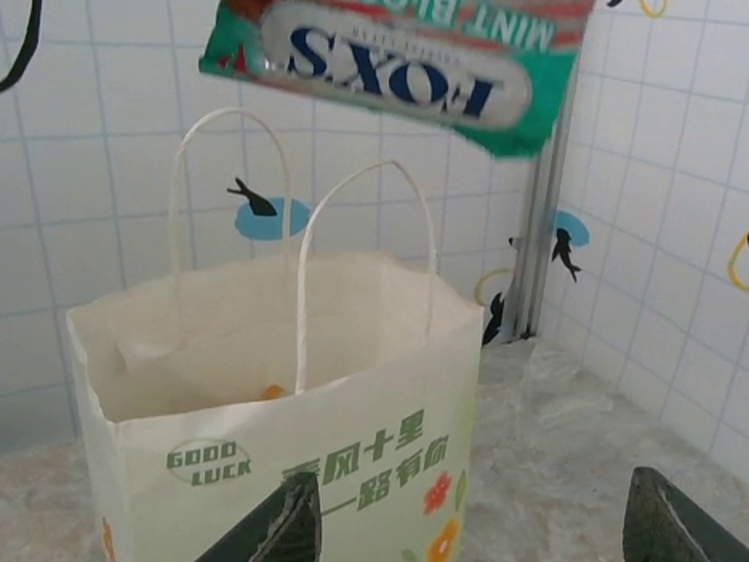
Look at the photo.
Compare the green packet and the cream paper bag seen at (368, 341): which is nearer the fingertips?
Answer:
The green packet
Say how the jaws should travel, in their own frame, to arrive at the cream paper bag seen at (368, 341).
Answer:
7.5 cm left, 17.3 cm down and 32.2 cm forward
